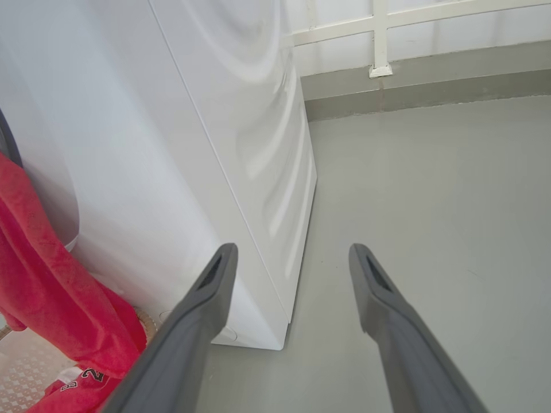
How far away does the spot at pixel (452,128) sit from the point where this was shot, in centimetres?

I'd say 69.7 centimetres.

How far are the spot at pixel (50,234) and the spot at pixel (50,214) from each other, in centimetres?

The distance is about 5.4 centimetres.

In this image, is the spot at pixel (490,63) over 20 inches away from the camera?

yes

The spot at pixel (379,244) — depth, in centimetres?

Roughly 49.7 centimetres from the viewpoint.

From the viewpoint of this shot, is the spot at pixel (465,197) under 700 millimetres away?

yes

